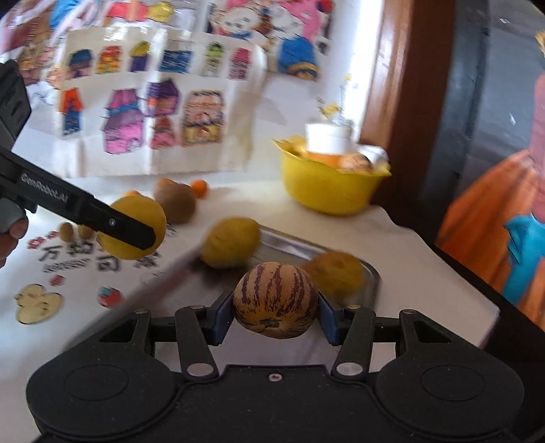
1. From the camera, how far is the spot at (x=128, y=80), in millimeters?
The z-distance from the camera to the spot at (x=128, y=80) is 305 mm.
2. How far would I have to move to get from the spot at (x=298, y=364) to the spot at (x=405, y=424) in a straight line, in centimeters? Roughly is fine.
The distance of the spot at (x=298, y=364) from the spot at (x=405, y=424) is about 17 cm.
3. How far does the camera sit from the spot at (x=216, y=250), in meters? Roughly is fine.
The z-distance from the camera to the spot at (x=216, y=250) is 0.26 m.
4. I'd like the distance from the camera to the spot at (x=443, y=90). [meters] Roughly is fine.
In this image, the depth of the spot at (x=443, y=90) is roughly 0.47 m.
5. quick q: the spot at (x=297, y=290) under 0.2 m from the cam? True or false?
True
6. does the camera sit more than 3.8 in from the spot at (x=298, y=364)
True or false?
True
